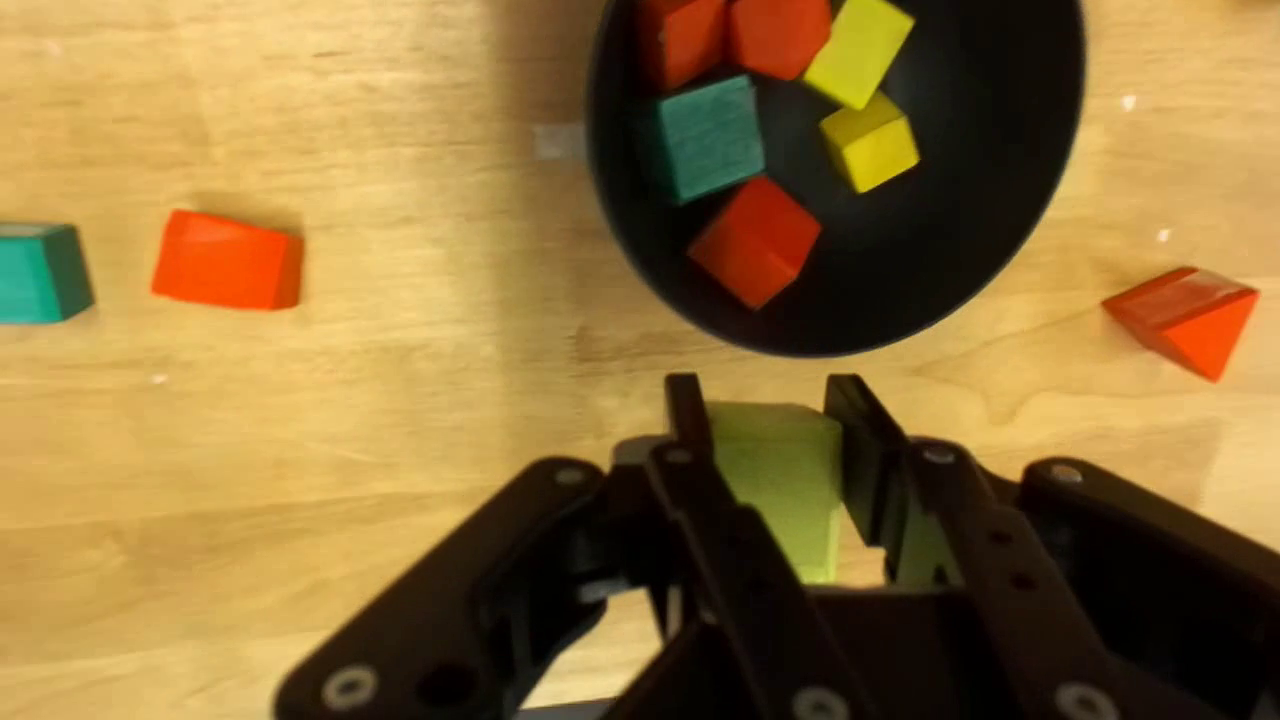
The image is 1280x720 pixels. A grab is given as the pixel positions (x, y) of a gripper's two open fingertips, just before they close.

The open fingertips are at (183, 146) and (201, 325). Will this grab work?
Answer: Yes

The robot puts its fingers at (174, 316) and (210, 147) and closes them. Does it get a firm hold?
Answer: Yes

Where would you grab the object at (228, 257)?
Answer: [[147, 265], [338, 240]]

